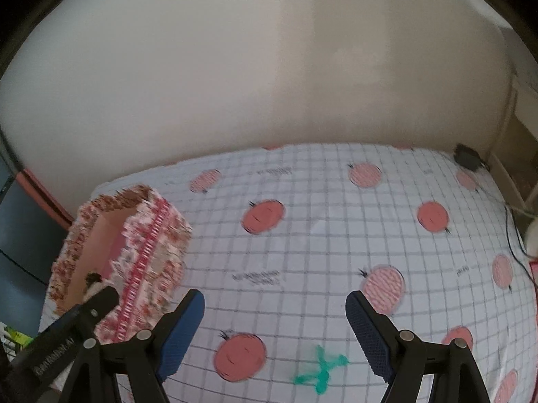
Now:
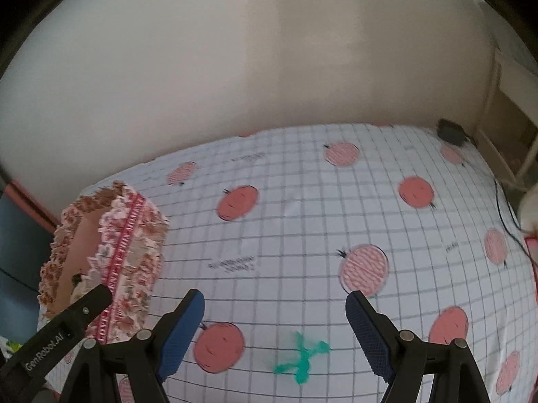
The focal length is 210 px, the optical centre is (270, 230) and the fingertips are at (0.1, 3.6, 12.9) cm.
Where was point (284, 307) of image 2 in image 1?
[307, 321]
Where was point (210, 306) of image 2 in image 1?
[233, 317]
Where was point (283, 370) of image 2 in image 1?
[303, 381]
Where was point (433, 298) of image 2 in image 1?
[443, 318]
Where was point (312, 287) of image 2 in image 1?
[334, 304]
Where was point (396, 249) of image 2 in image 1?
[412, 271]
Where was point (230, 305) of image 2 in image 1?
[254, 316]
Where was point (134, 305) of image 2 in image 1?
[155, 311]
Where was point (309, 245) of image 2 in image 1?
[333, 264]
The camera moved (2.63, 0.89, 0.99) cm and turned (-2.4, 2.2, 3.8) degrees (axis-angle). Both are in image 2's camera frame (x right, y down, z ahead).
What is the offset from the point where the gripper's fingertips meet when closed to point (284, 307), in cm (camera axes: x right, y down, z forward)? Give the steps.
In image 1: (307, 321)
Lens distortion: too large to triangulate
Depth by eye ≈ 23.2 cm
Right of the camera ≈ 1.6 cm
Down from the camera ≈ 8.9 cm
From the fingertips = (right, down, depth) − fingertips = (1.6, 8.9, 23.2) − (0.1, 3.6, 12.9) = (1.5, 5.3, 10.3) cm
Between the fingers? no
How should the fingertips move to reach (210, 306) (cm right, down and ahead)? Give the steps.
In image 1: (233, 317)
Lens distortion: too large to triangulate
Depth by eye ≈ 25.6 cm
Right of the camera ≈ -7.9 cm
Down from the camera ≈ 10.0 cm
From the fingertips = (right, down, depth) − fingertips = (-7.9, 10.0, 25.6) − (0.1, 3.6, 12.9) = (-8.0, 6.4, 12.7) cm
Between the fingers? no
